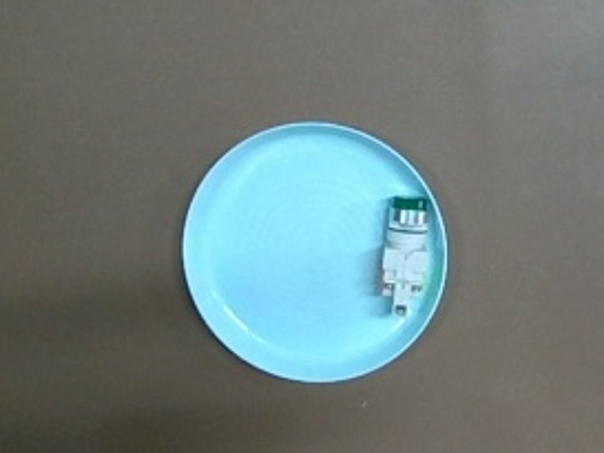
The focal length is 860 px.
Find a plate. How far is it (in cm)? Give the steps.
Pixel: (284, 230)
Endpoints: (182, 251), (445, 251)
Size in pixels = 445 - 182 = 263 px
Actual size ≈ 18.6 cm
Depth = focal length × actual size / size in pixels = 860 × 18.6 / 263 = 60.8 cm
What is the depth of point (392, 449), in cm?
65.0
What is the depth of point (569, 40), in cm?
58.1
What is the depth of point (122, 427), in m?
0.646
